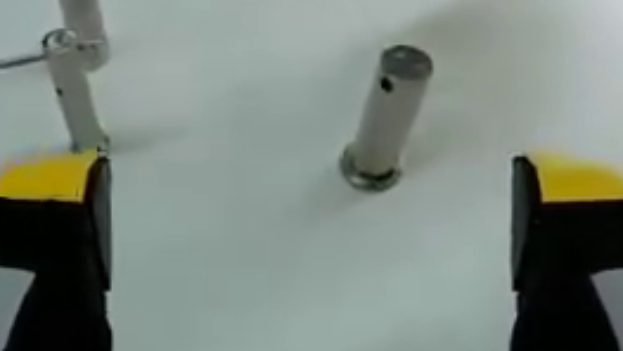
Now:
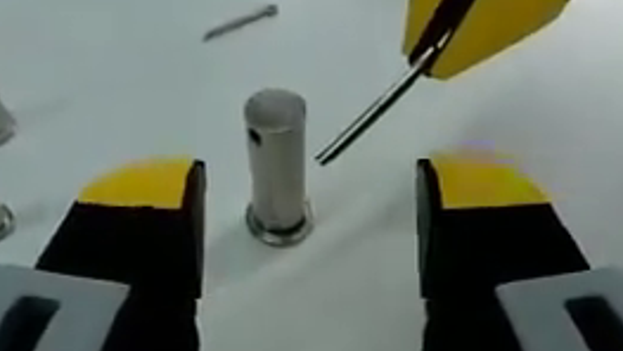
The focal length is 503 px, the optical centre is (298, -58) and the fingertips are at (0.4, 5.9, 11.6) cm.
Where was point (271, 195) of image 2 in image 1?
[376, 141]
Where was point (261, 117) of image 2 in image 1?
[397, 68]
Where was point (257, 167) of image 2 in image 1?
[372, 112]
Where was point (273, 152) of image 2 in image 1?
[395, 101]
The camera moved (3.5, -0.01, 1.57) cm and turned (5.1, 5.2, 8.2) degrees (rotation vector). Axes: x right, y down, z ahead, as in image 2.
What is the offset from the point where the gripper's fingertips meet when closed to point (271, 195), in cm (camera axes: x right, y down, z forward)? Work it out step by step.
In image 1: (376, 141)
Lens distortion: too large to triangulate
Estimated depth ≈ 15.8 cm
Right of the camera ≈ -0.9 cm
Down from the camera ≈ 8.7 cm
Offset = (right, down, depth) − fingertips = (-0.9, 8.7, 15.8) − (0.4, 5.9, 11.6) = (-1.3, 2.8, 4.2) cm
Between the fingers? no
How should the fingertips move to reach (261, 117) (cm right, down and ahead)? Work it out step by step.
In image 1: (397, 68)
Lens distortion: small
Without the rotation = (397, 68) rotated by (-5.1, -5.2, -8.2) degrees = (373, 102)
Shift in x = 373 − 261 = 112 px
Pixels from centre = 373 − 298 = 75 px
Depth = (focal length × move right − pixels from centre × move ahead) / shift = (503 × 3.5 − 75 × 1.57) / 112 = (1760.5 − 117.75) / 112 = 1642.75 / 112 = 14.7 cm
Right of the camera ≈ -1.1 cm
Down from the camera ≈ 5.3 cm
Offset = (right, down, depth) − fingertips = (-1.1, 5.3, 14.7) − (0.4, 5.9, 11.6) = (-1.5, -0.6, 3.1) cm
Between the fingers? no
